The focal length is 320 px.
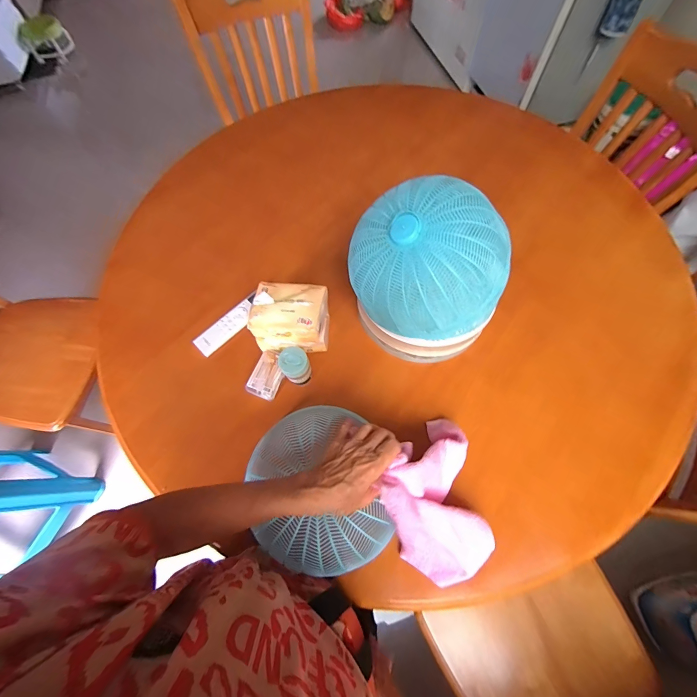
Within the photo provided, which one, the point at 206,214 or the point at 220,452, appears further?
the point at 206,214

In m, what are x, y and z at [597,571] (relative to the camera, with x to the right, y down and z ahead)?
(0.549, 0.493, 0.712)

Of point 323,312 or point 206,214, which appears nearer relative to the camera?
point 323,312

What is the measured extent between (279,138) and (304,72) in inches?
21.33

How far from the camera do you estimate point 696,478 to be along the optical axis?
0.736m

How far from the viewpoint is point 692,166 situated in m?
0.727

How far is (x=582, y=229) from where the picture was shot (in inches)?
27.12

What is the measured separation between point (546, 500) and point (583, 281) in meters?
0.424

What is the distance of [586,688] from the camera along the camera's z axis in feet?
2.151

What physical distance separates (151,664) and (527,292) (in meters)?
0.715

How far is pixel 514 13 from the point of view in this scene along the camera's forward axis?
151.3 centimetres

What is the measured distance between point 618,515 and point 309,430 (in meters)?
0.489

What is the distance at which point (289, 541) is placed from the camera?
0.411 meters

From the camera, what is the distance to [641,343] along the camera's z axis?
0.588 meters

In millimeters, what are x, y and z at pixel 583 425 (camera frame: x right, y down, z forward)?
(396, 130, 544)

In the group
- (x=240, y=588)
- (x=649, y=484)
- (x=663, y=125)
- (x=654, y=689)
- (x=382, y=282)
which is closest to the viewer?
(x=240, y=588)

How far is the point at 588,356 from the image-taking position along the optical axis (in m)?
0.591

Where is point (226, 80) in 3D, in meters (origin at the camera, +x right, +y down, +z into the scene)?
(-0.420, -0.918, 1.107)

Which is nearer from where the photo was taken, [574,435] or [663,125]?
[574,435]

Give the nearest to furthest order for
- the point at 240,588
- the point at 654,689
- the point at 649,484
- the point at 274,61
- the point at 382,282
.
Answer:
the point at 240,588 < the point at 382,282 < the point at 649,484 < the point at 654,689 < the point at 274,61

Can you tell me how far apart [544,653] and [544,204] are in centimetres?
97.2

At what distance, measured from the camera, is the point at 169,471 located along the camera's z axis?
551mm

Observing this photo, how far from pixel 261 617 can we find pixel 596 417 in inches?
22.67
